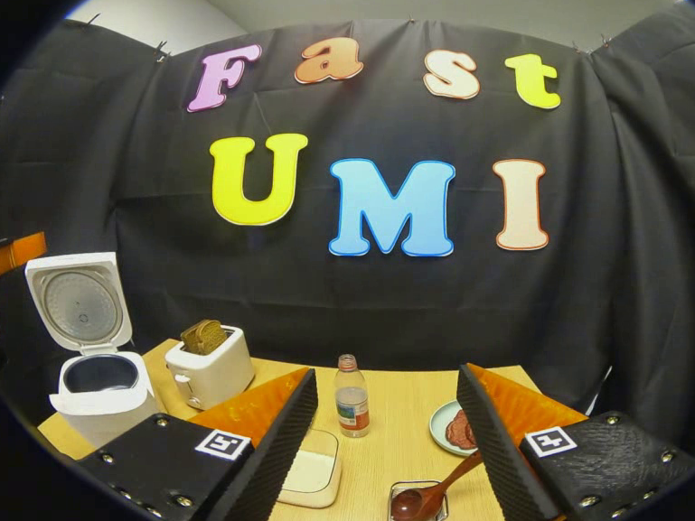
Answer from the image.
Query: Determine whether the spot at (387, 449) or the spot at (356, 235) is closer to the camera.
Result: The spot at (387, 449)
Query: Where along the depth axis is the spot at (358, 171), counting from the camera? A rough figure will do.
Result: 815 millimetres
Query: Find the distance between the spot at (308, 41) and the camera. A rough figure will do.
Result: 786 millimetres
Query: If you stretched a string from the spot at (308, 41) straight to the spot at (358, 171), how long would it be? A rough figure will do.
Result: 657 millimetres
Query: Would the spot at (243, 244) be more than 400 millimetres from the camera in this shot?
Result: Yes
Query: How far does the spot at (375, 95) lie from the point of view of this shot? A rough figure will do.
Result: 790 millimetres
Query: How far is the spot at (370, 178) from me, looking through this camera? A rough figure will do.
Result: 813 millimetres
